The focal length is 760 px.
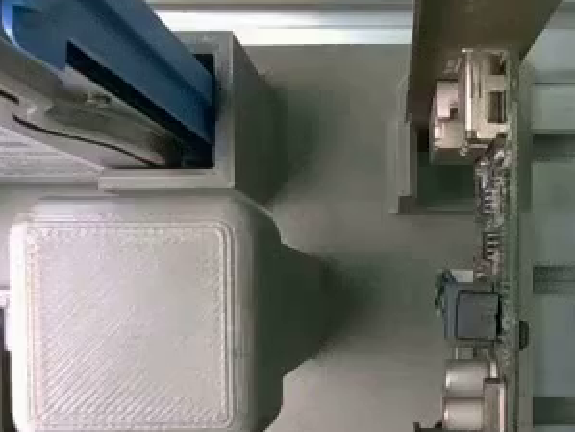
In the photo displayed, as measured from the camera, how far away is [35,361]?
0.287ft

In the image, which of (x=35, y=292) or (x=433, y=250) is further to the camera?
(x=433, y=250)

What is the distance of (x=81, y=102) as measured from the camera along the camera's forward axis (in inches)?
5.49

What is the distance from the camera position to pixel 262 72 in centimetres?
23.4

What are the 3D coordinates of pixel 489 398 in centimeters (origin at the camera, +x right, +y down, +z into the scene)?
(3.7, 3.3, 13.4)

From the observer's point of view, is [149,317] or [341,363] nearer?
[149,317]

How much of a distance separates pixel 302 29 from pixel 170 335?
0.554ft

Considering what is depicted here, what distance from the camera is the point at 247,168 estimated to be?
0.20 metres

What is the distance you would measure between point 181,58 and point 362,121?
7.2 cm

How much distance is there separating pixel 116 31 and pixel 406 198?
0.270 feet

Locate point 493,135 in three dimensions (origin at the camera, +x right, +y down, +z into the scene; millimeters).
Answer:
(37, -15, 134)

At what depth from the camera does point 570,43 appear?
0.22 metres

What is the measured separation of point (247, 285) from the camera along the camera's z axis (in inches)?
3.37

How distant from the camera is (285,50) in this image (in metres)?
0.23

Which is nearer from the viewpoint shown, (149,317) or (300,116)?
(149,317)

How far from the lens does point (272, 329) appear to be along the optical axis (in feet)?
0.30

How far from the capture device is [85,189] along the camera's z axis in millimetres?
235

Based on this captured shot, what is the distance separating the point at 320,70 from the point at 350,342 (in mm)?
81

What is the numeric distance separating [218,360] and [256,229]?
1.5 cm

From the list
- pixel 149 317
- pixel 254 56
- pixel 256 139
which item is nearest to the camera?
pixel 149 317

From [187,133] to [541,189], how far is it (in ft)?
0.35

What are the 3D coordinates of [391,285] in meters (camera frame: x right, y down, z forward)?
(0.031, 0.020, 0.222)

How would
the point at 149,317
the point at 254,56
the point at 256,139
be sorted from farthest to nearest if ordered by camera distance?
the point at 254,56 > the point at 256,139 > the point at 149,317
